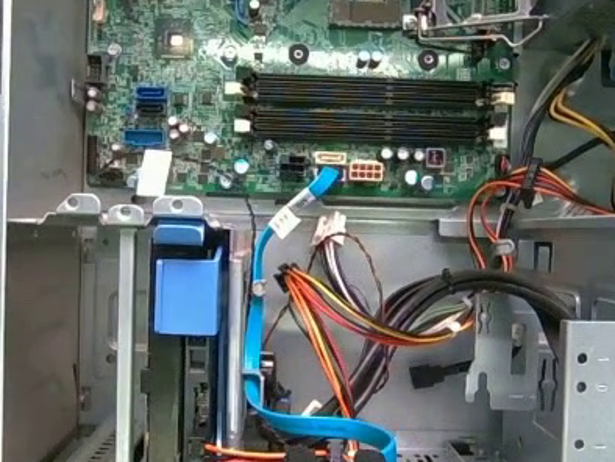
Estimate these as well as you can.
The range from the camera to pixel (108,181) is 35.6 centimetres.
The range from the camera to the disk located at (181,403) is 22.1 centimetres.
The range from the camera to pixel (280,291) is 36.4 centimetres.
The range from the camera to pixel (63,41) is 31.9 centimetres.
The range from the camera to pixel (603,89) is 37.8 centimetres.
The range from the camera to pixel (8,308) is 26.4 centimetres.
